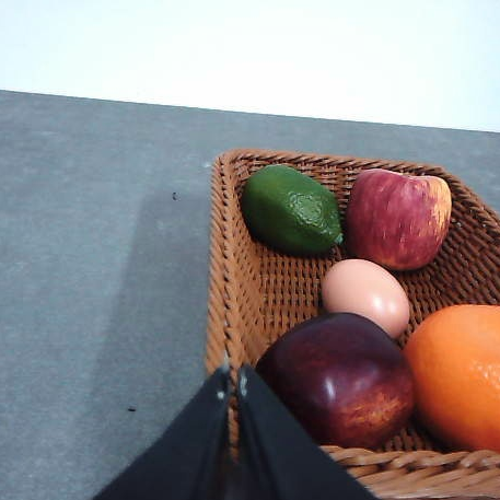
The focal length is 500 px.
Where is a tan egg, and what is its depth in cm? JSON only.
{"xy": [365, 297], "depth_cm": 27.9}
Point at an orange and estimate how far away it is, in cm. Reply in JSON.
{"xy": [492, 378], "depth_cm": 20.7}
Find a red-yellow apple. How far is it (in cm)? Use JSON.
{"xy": [398, 217], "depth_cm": 33.1}
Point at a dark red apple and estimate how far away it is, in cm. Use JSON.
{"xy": [339, 378], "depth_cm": 19.8}
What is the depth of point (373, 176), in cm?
34.4
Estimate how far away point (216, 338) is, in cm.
21.3
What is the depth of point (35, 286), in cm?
33.4
